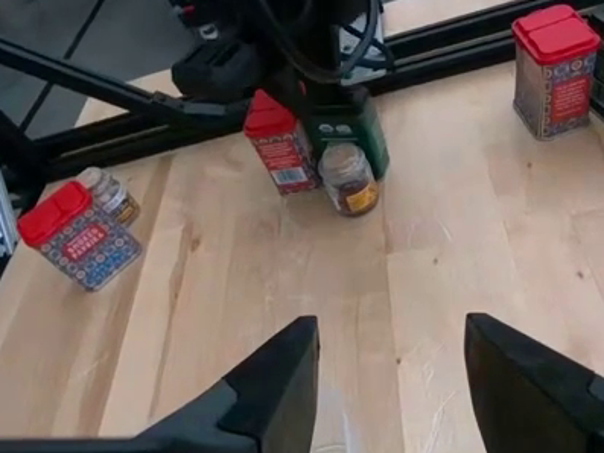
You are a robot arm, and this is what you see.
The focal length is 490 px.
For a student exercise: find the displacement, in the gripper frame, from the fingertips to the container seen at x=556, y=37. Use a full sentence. From the current fingertip position, the container seen at x=556, y=37 is reached by moving 14.9cm to the right, 7.7cm up and 30.6cm forward.
